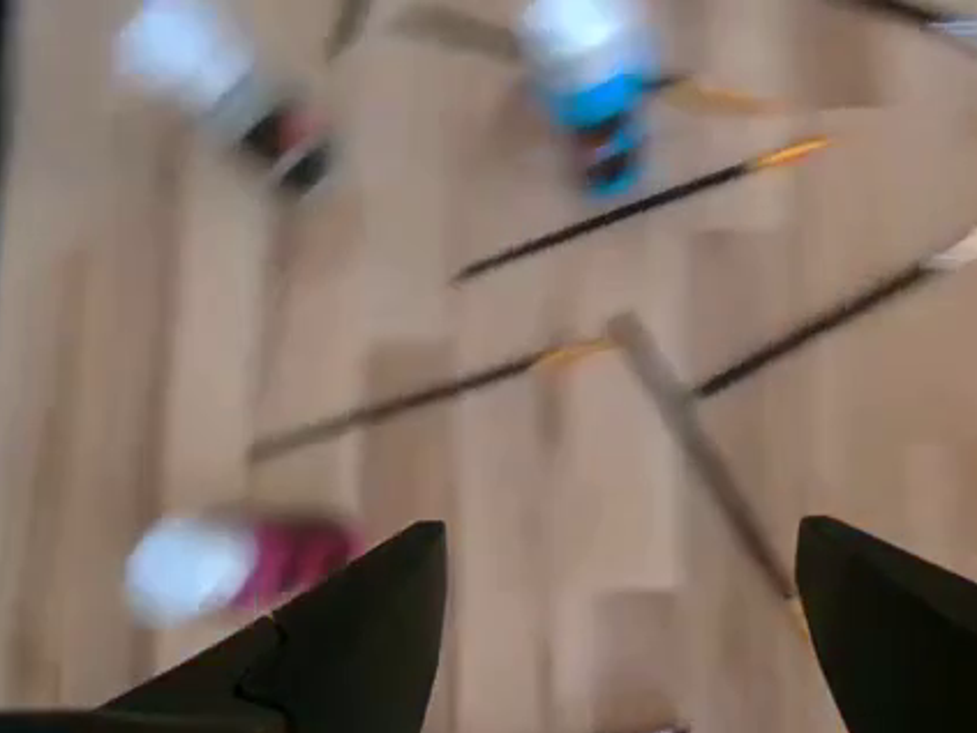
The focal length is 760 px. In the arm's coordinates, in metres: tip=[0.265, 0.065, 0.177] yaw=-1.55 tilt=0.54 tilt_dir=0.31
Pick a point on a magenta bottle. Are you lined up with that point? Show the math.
Magenta bottle: at (239, 567)
Where the gripper would land: (676, 537)
Gap right in the picture ≈ -0.137 m
Gap up in the picture ≈ -0.009 m
Picture right, in the arm's axes = (cos(yaw), sin(yaw)) = (cos(-1.55), sin(-1.55)) = (0.021, -1.000)
Picture up, in the arm's axes = (-sin(yaw), cos(yaw)) = (1.000, 0.021)
Move = gap right · picture right + gap up · picture up = -0.137 · (0.021, -1.000) + (-0.009) · (1.000, 0.021) = (-0.012, 0.137) m
Target = tip + move = (0.265, 0.065) + (-0.012, 0.137) = (0.253, 0.202) m
Distance to move = √((-0.012)² + 0.137²) = 0.138 m
Lined up (within 0.02 m)? 0.138 ≥ 0.02, so no
